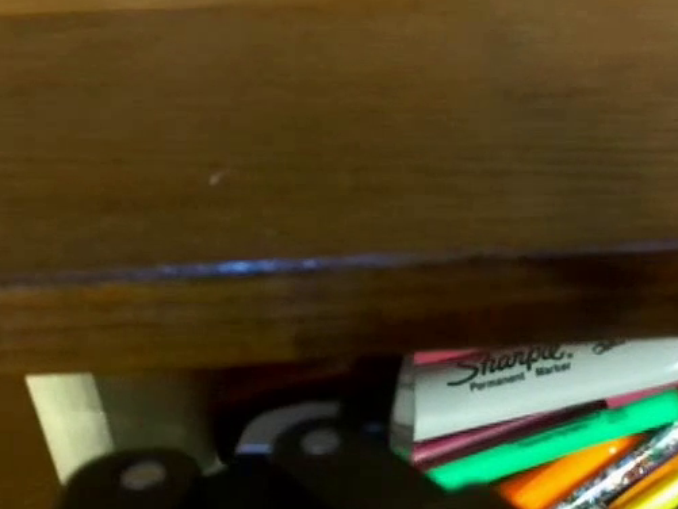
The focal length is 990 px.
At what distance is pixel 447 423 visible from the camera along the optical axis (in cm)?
27.4

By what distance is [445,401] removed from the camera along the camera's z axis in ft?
0.899

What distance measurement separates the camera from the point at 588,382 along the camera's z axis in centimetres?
26.9

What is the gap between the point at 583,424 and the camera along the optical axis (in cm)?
28.1

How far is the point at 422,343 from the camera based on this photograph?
0.138 meters

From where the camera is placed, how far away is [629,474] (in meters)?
0.287

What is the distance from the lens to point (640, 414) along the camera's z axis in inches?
10.97

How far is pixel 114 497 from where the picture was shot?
4.29 inches
